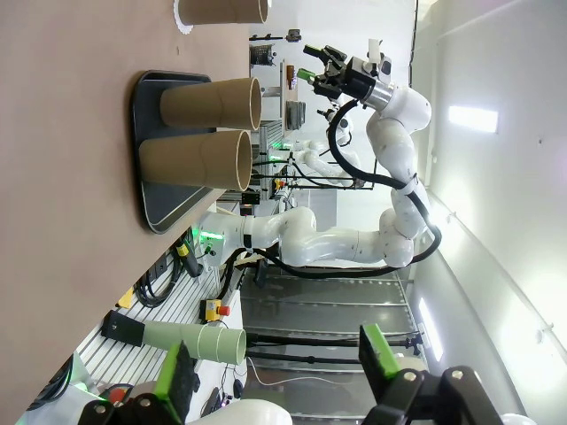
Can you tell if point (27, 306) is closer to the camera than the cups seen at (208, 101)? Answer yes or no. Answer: yes
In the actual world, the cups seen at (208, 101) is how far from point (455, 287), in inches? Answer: 130.6 in
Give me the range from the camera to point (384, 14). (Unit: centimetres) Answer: 347.1 cm
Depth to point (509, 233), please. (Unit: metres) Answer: 2.175 m
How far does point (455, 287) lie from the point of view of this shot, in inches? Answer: 116.9 in
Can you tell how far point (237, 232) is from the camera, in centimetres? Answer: 101.2 cm
